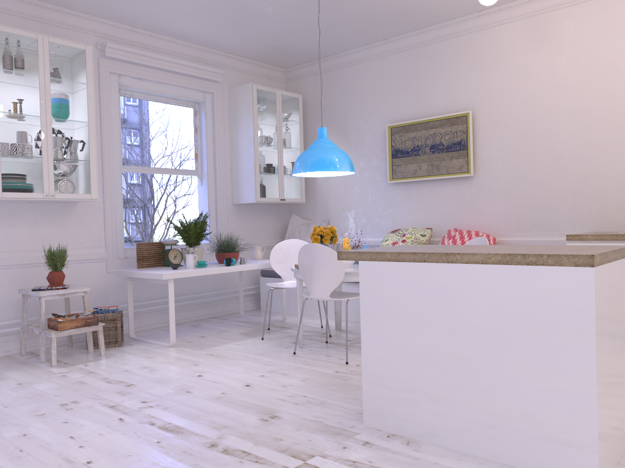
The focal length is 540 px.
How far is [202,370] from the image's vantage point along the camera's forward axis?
370 centimetres

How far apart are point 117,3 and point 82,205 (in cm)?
179

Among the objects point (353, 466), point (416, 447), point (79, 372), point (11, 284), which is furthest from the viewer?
point (11, 284)

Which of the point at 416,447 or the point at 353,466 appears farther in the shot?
the point at 416,447

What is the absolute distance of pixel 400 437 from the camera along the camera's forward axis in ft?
8.06

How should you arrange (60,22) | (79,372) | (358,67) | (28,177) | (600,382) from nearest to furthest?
(600,382), (79,372), (28,177), (60,22), (358,67)

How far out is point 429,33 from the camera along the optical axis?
549 centimetres

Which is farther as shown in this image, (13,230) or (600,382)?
(13,230)

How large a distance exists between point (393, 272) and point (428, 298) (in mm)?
205

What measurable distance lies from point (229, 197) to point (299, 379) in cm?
318

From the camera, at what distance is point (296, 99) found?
6457 millimetres

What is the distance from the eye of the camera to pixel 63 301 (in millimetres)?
4753

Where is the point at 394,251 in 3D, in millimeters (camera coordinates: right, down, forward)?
(375, 82, 2470)

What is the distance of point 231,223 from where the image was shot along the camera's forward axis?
6.19m

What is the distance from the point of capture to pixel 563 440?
2008mm

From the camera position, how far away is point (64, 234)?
15.6 ft

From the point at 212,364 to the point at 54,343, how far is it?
117 cm

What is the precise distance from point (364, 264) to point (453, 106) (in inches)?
131

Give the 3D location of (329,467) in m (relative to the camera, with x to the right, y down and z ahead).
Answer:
(0.07, 0.94, 2.18)

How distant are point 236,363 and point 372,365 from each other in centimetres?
157

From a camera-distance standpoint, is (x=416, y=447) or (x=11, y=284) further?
(x=11, y=284)

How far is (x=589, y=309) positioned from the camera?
1932 millimetres

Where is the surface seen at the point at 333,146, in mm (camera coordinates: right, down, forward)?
(179, -744, 4597)
